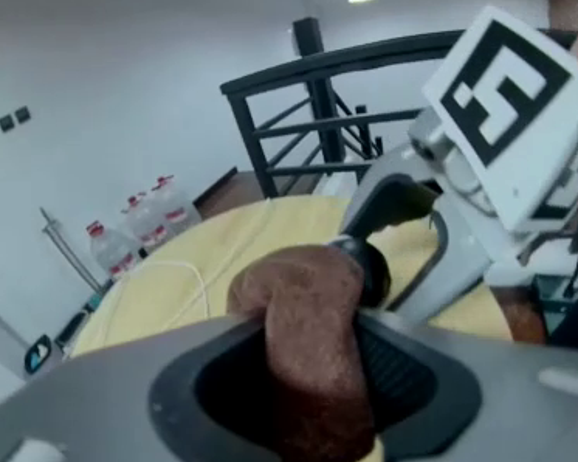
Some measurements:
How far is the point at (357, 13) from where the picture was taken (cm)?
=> 320.0 cm.
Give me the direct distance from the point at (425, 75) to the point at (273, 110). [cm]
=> My estimate is 263.4 cm.
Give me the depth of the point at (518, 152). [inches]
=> It's about 2.4 in away.
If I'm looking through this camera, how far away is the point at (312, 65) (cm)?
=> Maybe 60.1 cm.
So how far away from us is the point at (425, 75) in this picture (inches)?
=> It's roughly 114.9 in from the lens.
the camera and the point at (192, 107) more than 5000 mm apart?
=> no
